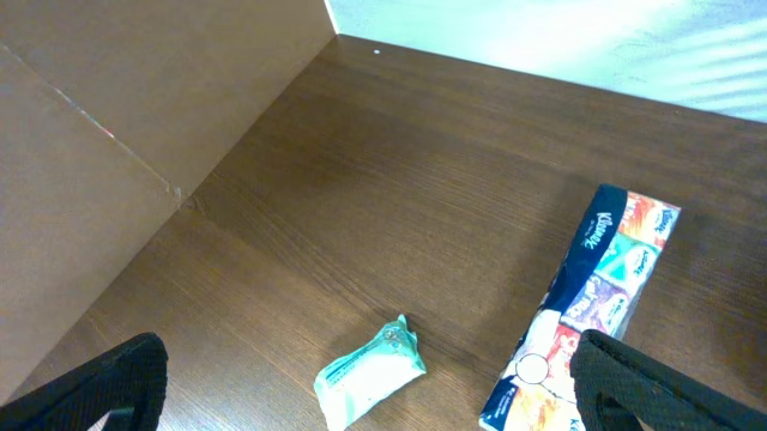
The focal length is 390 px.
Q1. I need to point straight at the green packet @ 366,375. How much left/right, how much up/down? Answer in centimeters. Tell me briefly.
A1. That's 1.7 centimetres to the left and 22.8 centimetres down.

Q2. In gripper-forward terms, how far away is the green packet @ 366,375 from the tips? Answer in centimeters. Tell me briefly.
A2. About 19.6 centimetres along the axis.

